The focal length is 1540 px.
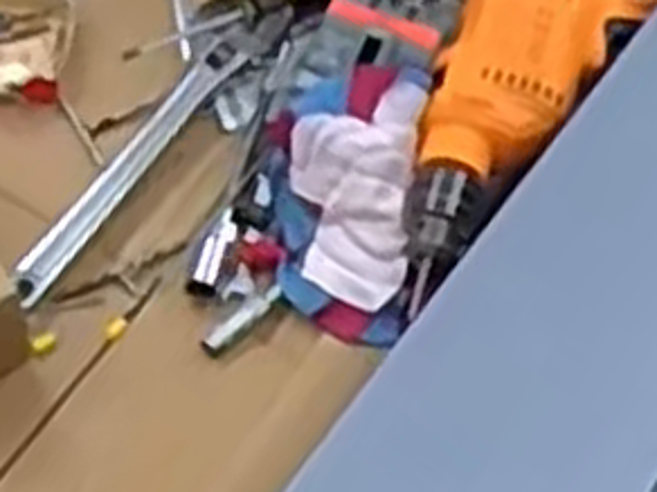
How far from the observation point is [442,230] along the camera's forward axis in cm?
94.3

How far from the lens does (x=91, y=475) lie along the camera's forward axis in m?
0.87

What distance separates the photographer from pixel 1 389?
0.90 meters

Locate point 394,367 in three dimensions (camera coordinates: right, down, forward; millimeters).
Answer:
(30, 57, 743)

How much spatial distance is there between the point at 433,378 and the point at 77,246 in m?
0.30

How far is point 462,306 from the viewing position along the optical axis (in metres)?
0.76

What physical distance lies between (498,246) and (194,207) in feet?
0.84

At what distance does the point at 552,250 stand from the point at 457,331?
0.07m

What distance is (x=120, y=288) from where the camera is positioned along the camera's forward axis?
37.11 inches

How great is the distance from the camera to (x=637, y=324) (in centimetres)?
77.5

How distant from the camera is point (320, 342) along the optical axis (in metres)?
0.93

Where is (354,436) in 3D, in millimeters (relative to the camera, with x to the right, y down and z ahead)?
(11, 87, 716)

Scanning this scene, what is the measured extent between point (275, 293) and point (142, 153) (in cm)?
13.7

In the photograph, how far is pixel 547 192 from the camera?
2.641 feet

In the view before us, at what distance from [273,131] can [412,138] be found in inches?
3.58

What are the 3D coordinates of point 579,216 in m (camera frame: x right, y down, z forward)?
(0.124, -0.015, 0.799)

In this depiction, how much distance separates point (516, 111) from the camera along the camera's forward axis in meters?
0.97

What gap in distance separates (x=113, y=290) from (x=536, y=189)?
27.9cm
